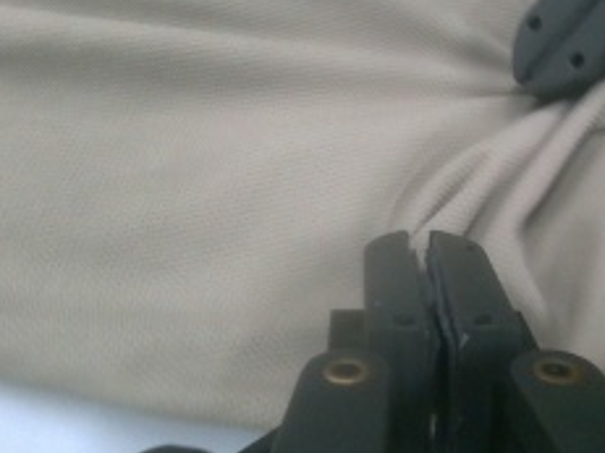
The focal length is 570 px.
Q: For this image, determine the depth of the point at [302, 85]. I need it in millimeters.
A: about 132 millimeters
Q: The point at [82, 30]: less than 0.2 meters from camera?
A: yep
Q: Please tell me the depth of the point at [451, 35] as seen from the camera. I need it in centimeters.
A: about 13.7 centimeters
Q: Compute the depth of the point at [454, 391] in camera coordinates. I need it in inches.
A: about 2.9 inches
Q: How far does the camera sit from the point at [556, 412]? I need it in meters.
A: about 0.058 meters
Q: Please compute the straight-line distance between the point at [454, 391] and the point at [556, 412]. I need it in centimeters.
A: about 1.6 centimeters
